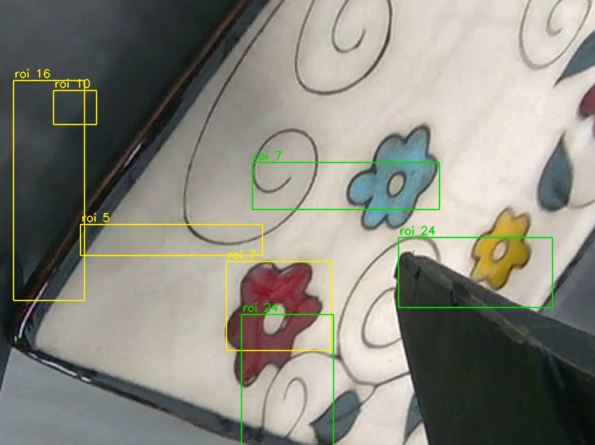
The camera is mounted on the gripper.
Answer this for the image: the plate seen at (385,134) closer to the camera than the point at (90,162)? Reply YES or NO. NO.
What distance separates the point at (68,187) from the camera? 0.15 metres.
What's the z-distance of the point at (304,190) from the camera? 0.18 metres.
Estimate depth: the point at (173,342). 0.17 metres.
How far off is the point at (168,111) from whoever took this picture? 0.15 metres.
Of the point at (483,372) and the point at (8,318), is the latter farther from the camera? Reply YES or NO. YES.
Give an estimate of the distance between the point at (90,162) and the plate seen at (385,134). 0.09 metres.
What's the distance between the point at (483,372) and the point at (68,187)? 0.10 metres.
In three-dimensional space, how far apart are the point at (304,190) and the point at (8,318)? 0.08 metres.
